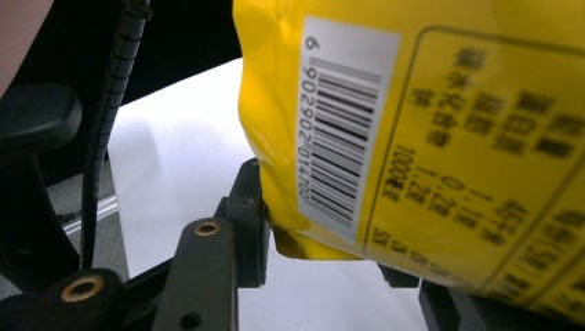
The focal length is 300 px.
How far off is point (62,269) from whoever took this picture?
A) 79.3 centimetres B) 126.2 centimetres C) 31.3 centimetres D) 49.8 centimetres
C) 31.3 centimetres
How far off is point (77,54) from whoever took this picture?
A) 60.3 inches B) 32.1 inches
B) 32.1 inches
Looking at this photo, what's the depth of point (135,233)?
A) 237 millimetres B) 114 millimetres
A) 237 millimetres
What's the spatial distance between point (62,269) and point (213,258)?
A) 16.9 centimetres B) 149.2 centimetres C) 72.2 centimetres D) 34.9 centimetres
D) 34.9 centimetres
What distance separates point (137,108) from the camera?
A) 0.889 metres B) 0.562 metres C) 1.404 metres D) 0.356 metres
D) 0.356 metres
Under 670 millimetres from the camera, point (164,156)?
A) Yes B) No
A) Yes
